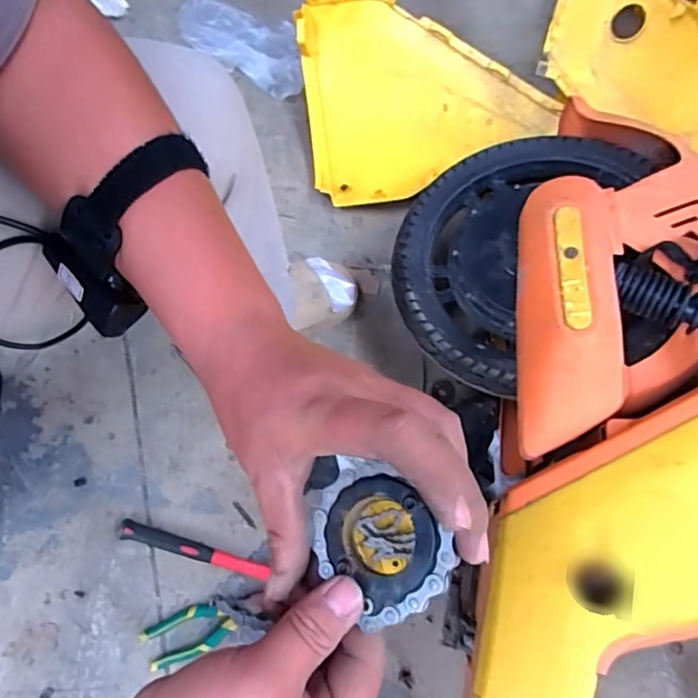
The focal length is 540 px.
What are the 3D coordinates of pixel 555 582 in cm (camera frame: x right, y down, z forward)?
(19.6, 22.9, 53.2)

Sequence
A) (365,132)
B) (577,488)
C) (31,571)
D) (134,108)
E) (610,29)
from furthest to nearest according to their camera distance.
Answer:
(365,132) > (610,29) > (31,571) > (577,488) > (134,108)

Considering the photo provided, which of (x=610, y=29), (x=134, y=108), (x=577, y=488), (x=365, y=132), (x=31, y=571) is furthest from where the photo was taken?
(x=365, y=132)

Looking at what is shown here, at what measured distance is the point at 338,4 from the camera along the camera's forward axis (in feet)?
3.003

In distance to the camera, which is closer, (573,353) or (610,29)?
(573,353)

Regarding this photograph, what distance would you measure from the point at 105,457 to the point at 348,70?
28.89 inches

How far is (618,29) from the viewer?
82.8cm

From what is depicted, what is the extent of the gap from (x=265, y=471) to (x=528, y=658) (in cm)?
40.6

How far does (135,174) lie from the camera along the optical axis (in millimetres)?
283

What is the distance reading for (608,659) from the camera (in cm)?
50.0

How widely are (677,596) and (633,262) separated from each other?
0.346 metres

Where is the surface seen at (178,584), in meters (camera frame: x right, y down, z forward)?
(-0.248, 0.340, 0.736)

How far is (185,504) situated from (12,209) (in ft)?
1.753

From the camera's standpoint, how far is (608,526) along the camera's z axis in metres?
0.539

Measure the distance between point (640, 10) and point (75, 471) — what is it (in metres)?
1.014

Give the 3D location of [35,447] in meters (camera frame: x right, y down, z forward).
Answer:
(-0.474, 0.150, 0.765)

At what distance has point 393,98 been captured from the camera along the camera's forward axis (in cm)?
93.2

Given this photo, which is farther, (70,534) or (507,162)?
(507,162)

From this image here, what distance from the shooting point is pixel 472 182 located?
839 mm

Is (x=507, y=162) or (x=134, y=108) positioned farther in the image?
(x=507, y=162)

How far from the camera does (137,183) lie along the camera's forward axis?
0.930 ft

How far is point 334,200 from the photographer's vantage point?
93.2cm

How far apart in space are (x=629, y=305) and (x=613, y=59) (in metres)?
0.413
